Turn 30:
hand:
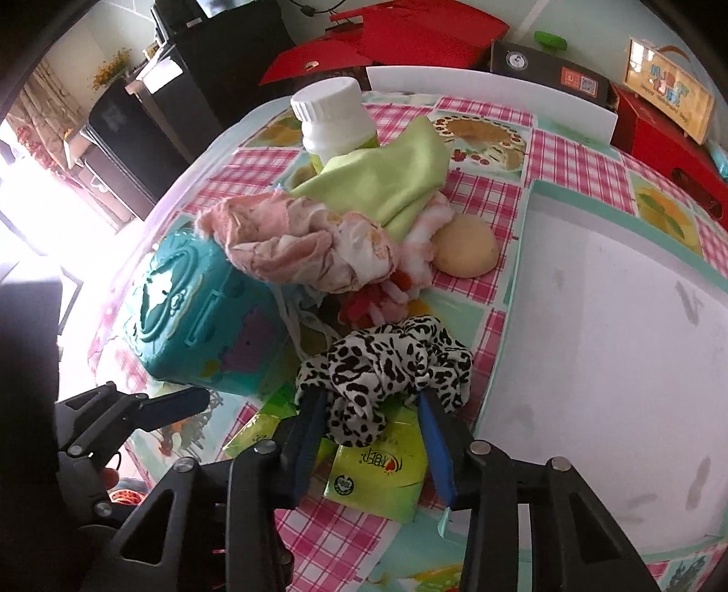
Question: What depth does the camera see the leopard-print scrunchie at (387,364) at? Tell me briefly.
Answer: Maybe 119 mm.

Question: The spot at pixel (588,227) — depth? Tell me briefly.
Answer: Roughly 160 mm from the viewpoint.

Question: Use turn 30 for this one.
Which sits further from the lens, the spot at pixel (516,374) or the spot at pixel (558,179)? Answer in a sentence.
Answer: That would be the spot at pixel (558,179).

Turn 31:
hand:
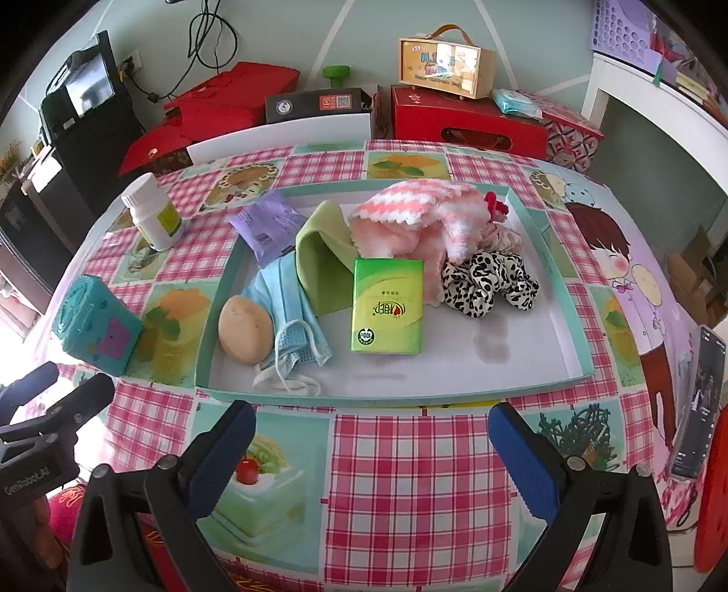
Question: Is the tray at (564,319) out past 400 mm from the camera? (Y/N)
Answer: N

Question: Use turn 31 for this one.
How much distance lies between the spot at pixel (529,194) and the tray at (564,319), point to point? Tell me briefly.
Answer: 217 mm

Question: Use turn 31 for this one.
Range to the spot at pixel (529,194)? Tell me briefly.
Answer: 311 mm from the camera.

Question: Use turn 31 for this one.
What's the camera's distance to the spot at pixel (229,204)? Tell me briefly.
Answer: Maybe 324 mm.

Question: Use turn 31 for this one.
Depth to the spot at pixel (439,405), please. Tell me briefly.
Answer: Roughly 182 mm from the viewpoint.

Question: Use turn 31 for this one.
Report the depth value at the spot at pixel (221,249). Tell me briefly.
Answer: Roughly 278 mm.

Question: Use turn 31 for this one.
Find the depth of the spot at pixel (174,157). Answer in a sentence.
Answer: It's 539 mm away.

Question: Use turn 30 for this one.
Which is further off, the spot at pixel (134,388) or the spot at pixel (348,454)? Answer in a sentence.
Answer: The farther one is the spot at pixel (134,388).

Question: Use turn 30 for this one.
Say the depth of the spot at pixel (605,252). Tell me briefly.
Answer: Roughly 152 mm.

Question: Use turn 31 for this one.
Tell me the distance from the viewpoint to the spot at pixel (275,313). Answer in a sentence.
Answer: The depth is 191 mm.

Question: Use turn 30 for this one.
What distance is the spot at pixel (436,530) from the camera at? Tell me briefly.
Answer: Looks like 117 mm.

